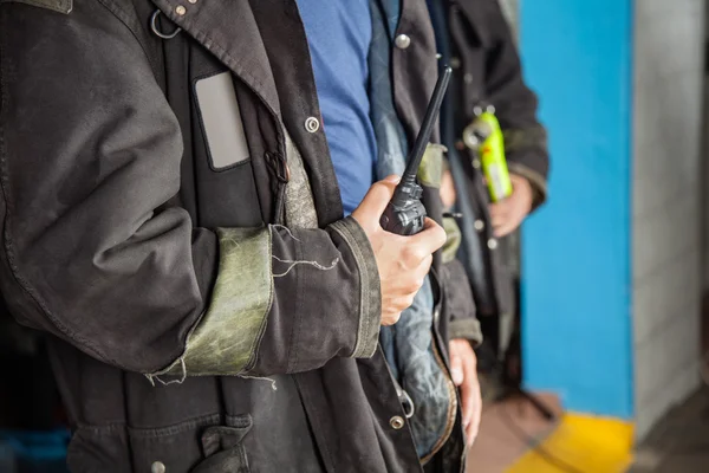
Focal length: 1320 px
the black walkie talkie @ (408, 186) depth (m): 1.40
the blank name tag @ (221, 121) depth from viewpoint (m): 1.36
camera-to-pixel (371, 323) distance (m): 1.35
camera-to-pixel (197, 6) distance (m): 1.32
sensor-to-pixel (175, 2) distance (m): 1.31
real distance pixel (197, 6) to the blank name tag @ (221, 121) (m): 0.12
